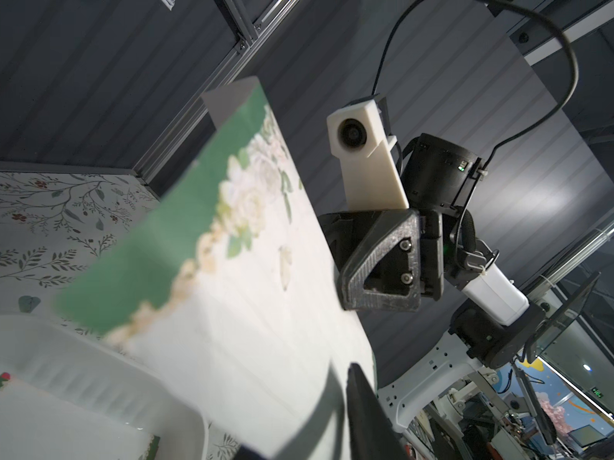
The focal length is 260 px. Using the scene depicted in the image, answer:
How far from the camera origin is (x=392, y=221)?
6.15 inches

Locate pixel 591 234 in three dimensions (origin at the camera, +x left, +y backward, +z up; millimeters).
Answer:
(-781, -667, -11)

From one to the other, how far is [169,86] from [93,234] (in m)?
0.349

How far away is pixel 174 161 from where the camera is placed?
2.462ft

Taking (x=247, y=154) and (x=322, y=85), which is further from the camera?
(x=322, y=85)

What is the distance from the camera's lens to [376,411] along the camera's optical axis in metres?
0.070

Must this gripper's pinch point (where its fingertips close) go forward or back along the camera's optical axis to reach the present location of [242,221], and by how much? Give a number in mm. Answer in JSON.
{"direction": "back", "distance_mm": 43}

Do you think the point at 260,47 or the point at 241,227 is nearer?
the point at 241,227

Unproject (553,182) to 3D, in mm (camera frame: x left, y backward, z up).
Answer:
(-675, -670, 121)

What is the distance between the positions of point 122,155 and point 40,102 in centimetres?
24.4

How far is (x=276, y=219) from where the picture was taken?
6.7 cm

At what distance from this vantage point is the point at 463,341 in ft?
1.456

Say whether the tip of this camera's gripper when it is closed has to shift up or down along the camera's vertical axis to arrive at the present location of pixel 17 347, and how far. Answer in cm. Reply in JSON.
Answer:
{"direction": "down", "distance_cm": 5.4}

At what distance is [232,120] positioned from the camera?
57 millimetres

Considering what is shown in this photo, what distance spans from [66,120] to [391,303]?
62.4 centimetres

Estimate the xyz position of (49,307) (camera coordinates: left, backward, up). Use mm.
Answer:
(318, -336, -90)

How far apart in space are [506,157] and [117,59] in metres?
0.898

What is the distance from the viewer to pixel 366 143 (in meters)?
0.166

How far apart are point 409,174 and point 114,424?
40.1 cm

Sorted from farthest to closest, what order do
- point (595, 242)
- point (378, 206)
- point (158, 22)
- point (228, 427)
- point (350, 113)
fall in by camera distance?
point (595, 242), point (158, 22), point (378, 206), point (350, 113), point (228, 427)

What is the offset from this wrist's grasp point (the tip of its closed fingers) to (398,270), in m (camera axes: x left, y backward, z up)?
(-0.052, -0.063, 0.027)

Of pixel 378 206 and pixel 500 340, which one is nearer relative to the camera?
pixel 378 206

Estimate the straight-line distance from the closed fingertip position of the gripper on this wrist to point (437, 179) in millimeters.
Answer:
195

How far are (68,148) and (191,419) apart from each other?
539mm

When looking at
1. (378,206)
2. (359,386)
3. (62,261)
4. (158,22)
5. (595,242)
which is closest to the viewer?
(359,386)

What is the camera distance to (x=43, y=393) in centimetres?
27.6

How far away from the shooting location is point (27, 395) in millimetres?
267
